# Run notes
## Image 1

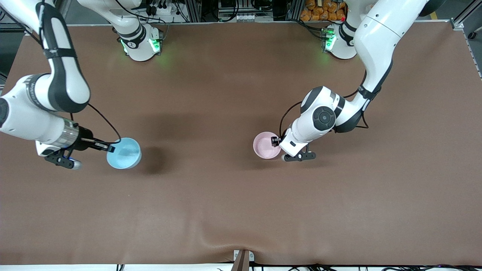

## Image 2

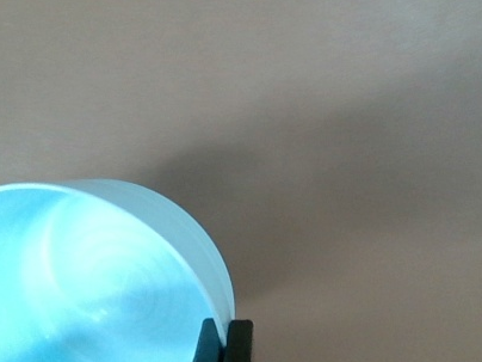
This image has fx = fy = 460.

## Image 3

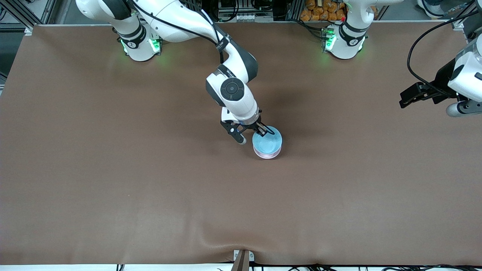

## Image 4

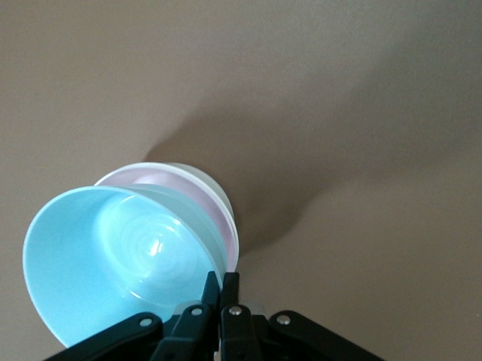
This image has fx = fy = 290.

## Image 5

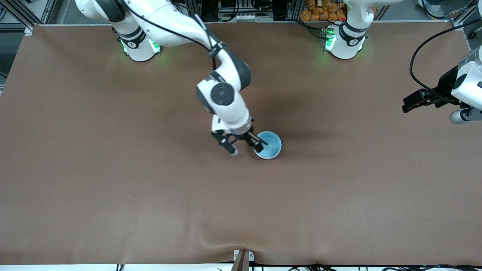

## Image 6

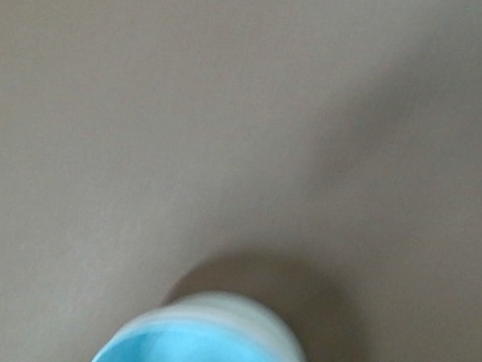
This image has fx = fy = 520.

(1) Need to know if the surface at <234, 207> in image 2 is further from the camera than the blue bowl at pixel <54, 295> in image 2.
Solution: Yep.
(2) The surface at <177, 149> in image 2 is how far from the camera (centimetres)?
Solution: About 35.7 cm.
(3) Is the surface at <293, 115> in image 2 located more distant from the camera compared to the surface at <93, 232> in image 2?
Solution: Yep.
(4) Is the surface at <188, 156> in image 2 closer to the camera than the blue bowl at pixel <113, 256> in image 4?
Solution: Nope.
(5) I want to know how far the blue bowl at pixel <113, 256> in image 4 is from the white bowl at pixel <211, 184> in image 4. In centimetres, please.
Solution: About 8.9 cm.
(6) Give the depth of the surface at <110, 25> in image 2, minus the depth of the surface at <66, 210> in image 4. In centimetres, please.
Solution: 17.9 cm.
